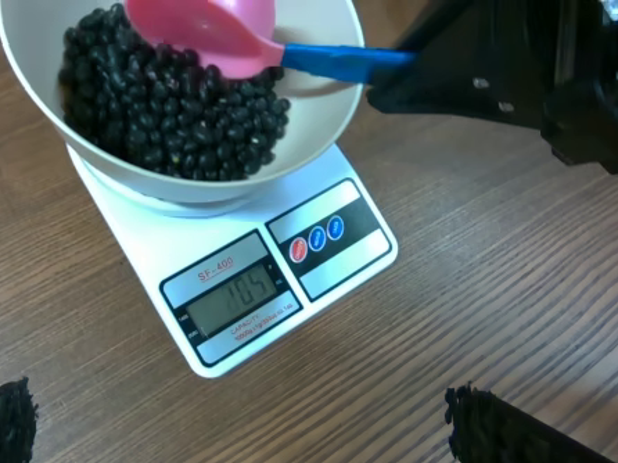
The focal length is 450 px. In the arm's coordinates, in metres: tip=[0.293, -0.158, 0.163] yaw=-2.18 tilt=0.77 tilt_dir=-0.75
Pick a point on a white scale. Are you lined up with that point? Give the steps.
White scale: pixel (244, 269)
Where the gripper would land if lowered vertically: (211, 397)
Offset right in the picture ≈ 0.016 m
Offset up in the picture ≈ 0.072 m
Picture right, in the arm's axes = (cos(yaw), sin(yaw)) = (cos(-2.18), sin(-2.18)) = (-0.572, -0.820)
Picture up, in the arm's axes = (-sin(yaw), cos(yaw)) = (0.820, -0.572)
Move = offset right · picture right + offset up · picture up = 0.016 · (-0.572, -0.820) + 0.072 · (0.820, -0.572) = (0.050, -0.054) m
Target = tip + move = (0.293, -0.158) + (0.050, -0.054) = (0.343, -0.212) m
Distance to move = √(0.050² + (-0.054)²) = 0.074 m
Lined up (within 0.02 m)? 0.074 ≥ 0.02, so no
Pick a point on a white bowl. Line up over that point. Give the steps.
White bowl: pixel (315, 21)
Where the gripper would land if lowered vertically: (211, 397)
Offset right in the picture ≈ 0.045 m
Offset up in the picture ≈ 0.197 m
Picture right, in the arm's axes = (cos(yaw), sin(yaw)) = (cos(-2.18), sin(-2.18)) = (-0.572, -0.820)
Picture up, in the arm's axes = (-sin(yaw), cos(yaw)) = (0.820, -0.572)
Move = offset right · picture right + offset up · picture up = 0.045 · (-0.572, -0.820) + 0.197 · (0.820, -0.572) = (0.136, -0.150) m
Target = tip + move = (0.293, -0.158) + (0.136, -0.150) = (0.429, -0.308) m
Distance to move = √(0.136² + (-0.150)²) = 0.202 m
Already lined up (within 0.02 m)? 0.202 ≥ 0.02, so no
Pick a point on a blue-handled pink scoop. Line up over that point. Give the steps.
Blue-handled pink scoop: pixel (222, 28)
Where the gripper would land if lowered vertically: (211, 397)
Offset right in the picture ≈ -0.006 m (measured in the arm's xy plane; from this camera angle, the point appears right of the landing spot)
Offset up in the picture ≈ 0.165 m
Picture right, in the arm's axes = (cos(yaw), sin(yaw)) = (cos(-2.18), sin(-2.18)) = (-0.572, -0.820)
Picture up, in the arm's axes = (-sin(yaw), cos(yaw)) = (0.820, -0.572)
Move = offset right · picture right + offset up · picture up = -0.006 · (-0.572, -0.820) + 0.165 · (0.820, -0.572) = (0.139, -0.089) m
Target = tip + move = (0.293, -0.158) + (0.139, -0.089) = (0.432, -0.247) m
Distance to move = √(0.139² + (-0.089)²) = 0.165 m
Already lined up (within 0.02 m)? 0.165 ≥ 0.02, so no
